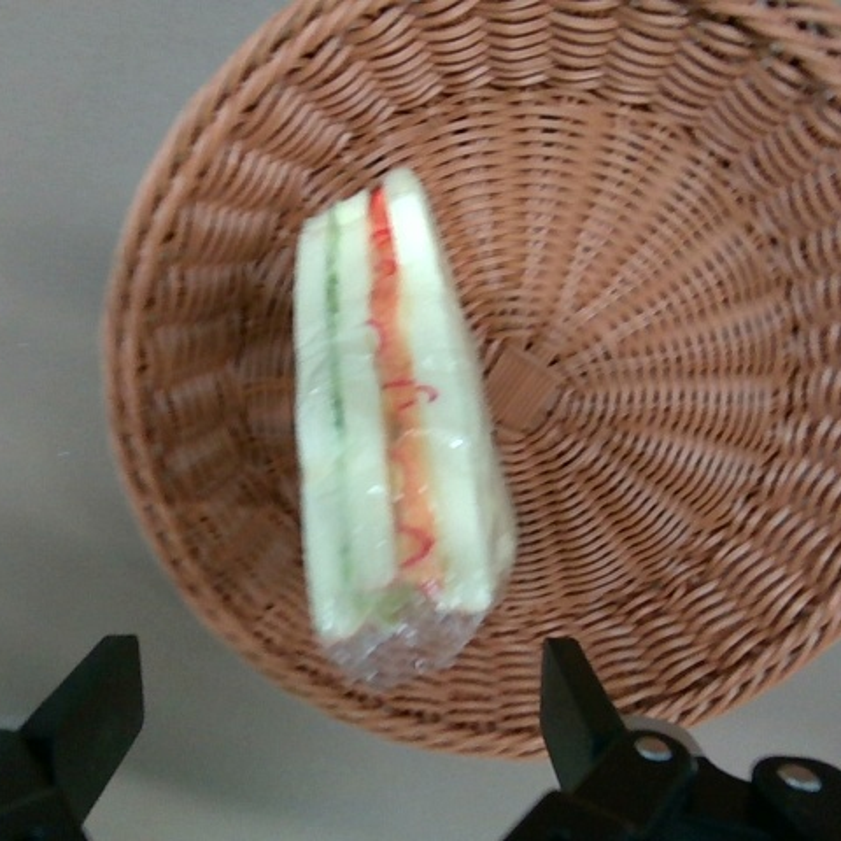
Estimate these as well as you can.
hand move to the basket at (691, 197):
5 inches to the right / 5 inches up / 4 inches forward
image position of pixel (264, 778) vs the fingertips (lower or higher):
lower
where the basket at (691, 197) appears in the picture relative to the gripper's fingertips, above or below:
above
